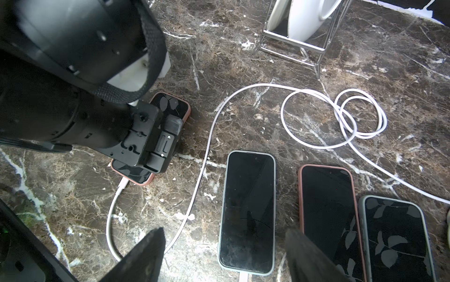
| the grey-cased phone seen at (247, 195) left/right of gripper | right |
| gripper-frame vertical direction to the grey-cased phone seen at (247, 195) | down |
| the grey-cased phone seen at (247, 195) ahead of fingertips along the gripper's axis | 0.111 m |
